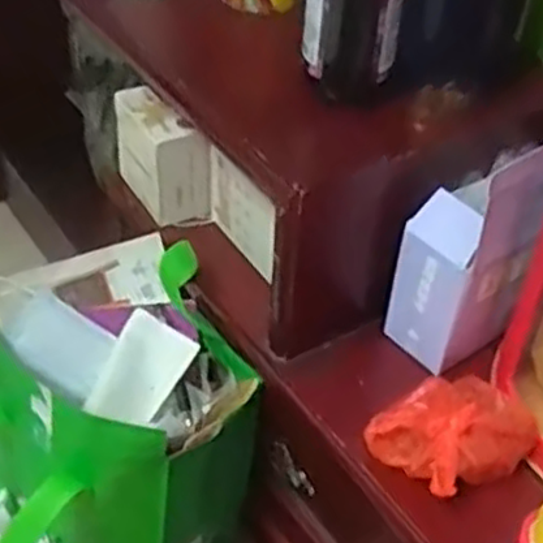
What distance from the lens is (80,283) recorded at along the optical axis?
79.7 cm

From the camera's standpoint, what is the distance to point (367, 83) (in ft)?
2.256

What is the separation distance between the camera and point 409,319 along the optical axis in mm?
709

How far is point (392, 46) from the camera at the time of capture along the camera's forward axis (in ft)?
2.196

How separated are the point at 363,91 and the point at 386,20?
0.210 feet

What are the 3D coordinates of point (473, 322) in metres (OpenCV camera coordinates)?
(0.160, 0.041, 0.691)

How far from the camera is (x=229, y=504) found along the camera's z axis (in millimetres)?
779

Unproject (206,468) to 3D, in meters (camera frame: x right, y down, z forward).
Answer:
(-0.056, 0.170, 0.755)

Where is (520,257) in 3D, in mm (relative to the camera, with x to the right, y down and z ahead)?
(191, -11, 670)

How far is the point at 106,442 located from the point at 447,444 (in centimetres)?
24.7

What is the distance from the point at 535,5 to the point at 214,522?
516 millimetres

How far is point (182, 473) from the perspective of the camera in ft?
2.404

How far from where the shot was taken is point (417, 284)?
0.685m

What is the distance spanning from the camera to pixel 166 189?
0.813m

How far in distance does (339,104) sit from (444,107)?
8.2 cm

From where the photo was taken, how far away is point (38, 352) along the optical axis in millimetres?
752

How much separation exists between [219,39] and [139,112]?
102 millimetres
